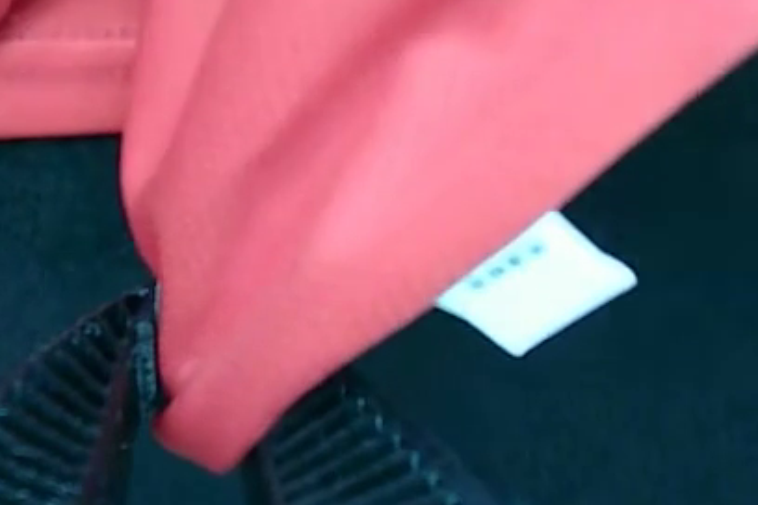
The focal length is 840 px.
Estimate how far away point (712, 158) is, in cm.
14.5
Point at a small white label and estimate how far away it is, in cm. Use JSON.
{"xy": [548, 275], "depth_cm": 15.5}
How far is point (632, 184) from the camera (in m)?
0.147
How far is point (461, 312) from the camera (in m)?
0.158
